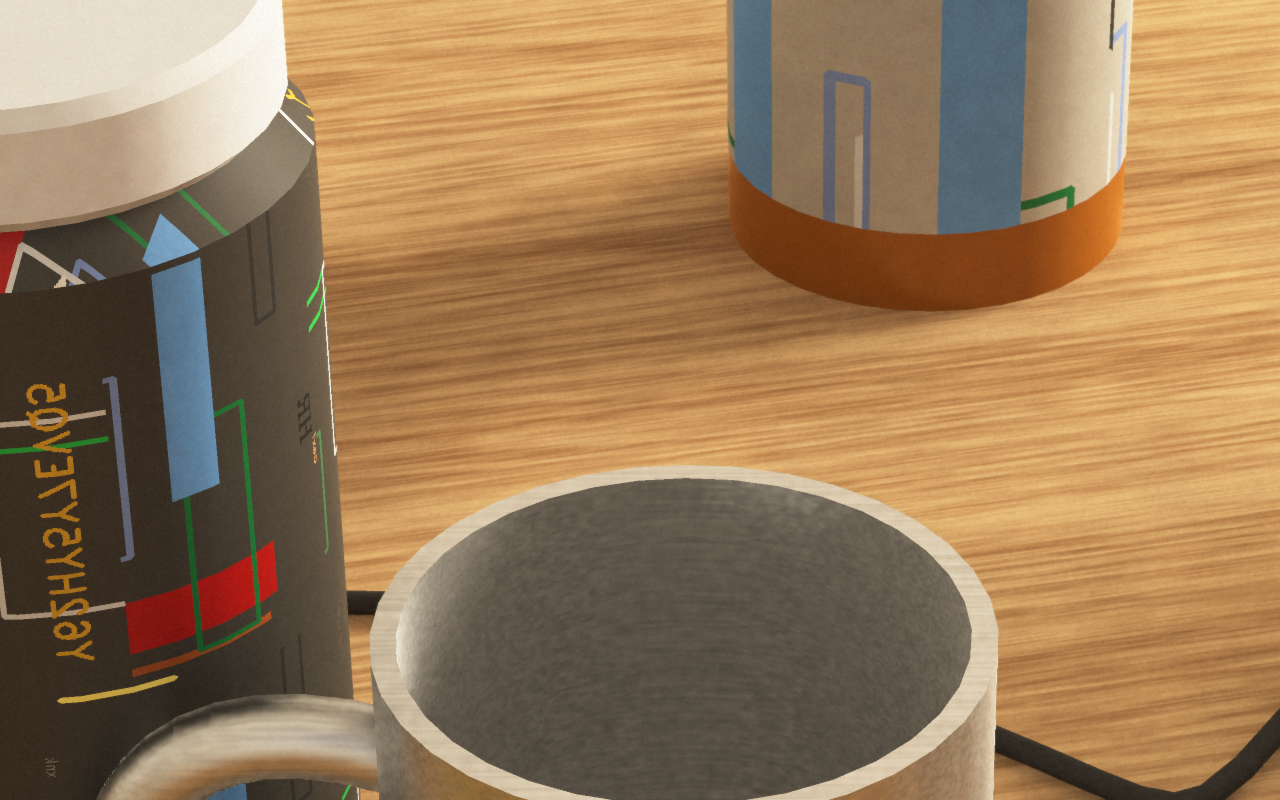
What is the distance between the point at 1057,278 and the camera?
0.691 meters

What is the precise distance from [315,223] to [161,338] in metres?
0.030

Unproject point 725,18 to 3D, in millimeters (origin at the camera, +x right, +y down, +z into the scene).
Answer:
(17, -75, 786)

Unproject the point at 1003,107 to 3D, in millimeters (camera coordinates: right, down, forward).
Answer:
(60, -49, 668)

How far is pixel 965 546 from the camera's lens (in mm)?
623

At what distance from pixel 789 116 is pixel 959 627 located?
22.7 cm

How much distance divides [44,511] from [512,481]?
192 mm

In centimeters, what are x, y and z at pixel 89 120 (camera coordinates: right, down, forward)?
(-6.0, -3.0, 43.6)

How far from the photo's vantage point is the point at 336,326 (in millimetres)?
686

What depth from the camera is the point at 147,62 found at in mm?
444

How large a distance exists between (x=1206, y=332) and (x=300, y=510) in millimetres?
242

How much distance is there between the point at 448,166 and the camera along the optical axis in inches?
28.94

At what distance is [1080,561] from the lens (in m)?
0.619

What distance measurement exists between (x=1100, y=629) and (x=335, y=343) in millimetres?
150

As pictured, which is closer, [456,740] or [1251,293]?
[456,740]

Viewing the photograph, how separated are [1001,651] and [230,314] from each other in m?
0.181

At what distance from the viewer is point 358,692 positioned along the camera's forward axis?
593 millimetres

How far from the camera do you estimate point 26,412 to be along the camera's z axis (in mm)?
449

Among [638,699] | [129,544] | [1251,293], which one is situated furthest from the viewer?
[1251,293]

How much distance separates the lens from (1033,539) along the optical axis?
2.049ft

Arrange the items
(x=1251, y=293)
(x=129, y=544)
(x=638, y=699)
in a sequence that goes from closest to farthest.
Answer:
(x=129, y=544) → (x=638, y=699) → (x=1251, y=293)

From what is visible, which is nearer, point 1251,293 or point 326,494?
point 326,494
